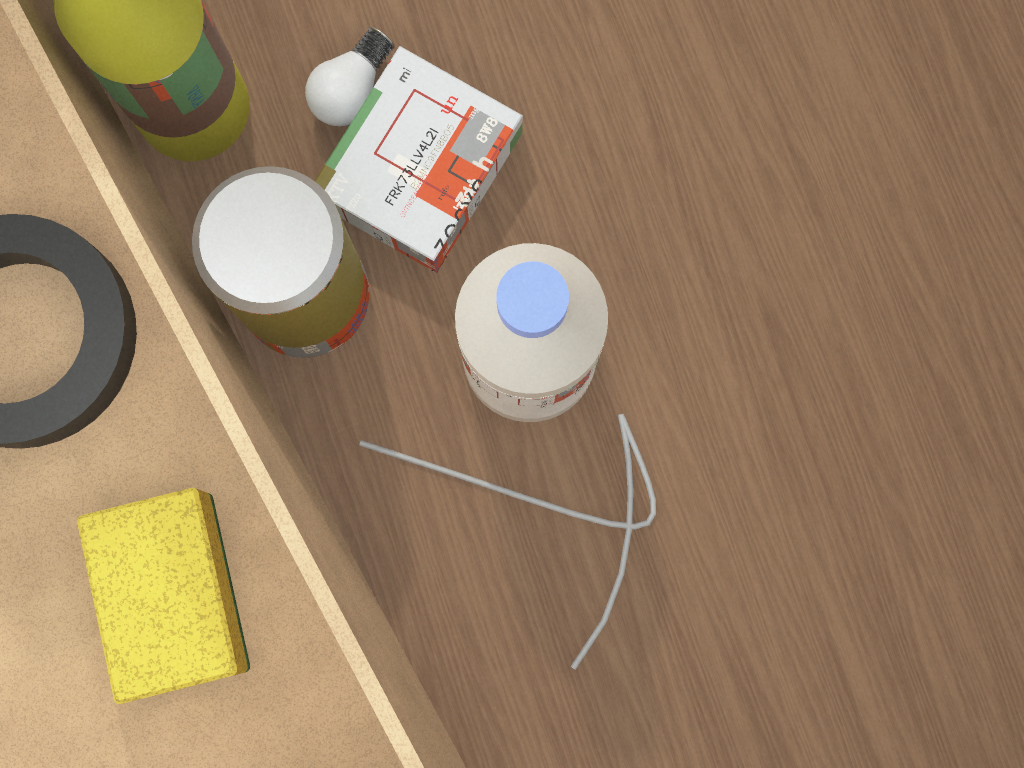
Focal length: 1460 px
Prompt: What is the true 3D distance from the can near [281, 261] to pixel [617, 318]?
Response: 19.6 cm

Prompt: Measure the box near [419, 158] to pixel [487, 210], straight line.
Response: 4.8 cm

Prompt: Which is nearer in depth, the box near [419, 158] or the can near [281, 261]?
Response: the can

Prompt: distance from camera to pixel [487, 210]?
Response: 76.1 cm

Prompt: Quick one: the bottle near [530, 330] nearer the lens than the bulb near [347, 79]? True or false?
Response: true

Prompt: Camera distance of pixel [819, 56]?
Response: 77.3 cm

Prompt: I'd like the distance from the camera to pixel [617, 318].
Response: 75.3 cm

